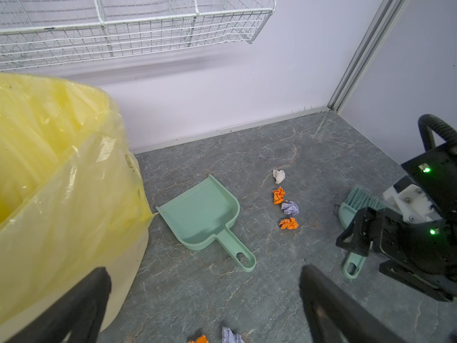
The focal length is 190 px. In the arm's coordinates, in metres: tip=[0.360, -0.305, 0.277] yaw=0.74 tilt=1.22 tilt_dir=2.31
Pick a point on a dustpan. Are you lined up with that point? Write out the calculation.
Dustpan: pixel (201, 213)
Spot straight below the gripper: (195, 335)
Gap right in the picture ≈ 0.011 m
Gap up in the picture ≈ 0.185 m
Picture right, in the arm's axes = (cos(yaw), sin(yaw)) = (cos(0.74), sin(0.74)) = (0.738, 0.674)
Picture up, in the arm's axes = (-sin(yaw), cos(yaw)) = (-0.674, 0.738)
Move = gap right * picture right + gap up * picture up = 0.011 * (0.738, 0.674) + 0.185 * (-0.674, 0.738) = (-0.117, 0.144) m
Goal = tip + move = (0.360, -0.305) + (-0.117, 0.144) = (0.243, -0.161) m
Length of the move = sqrt((-0.117)^2 + 0.144^2) = 0.186 m
Lined up (within 0.02 m)? 0.186 >= 0.02, so no
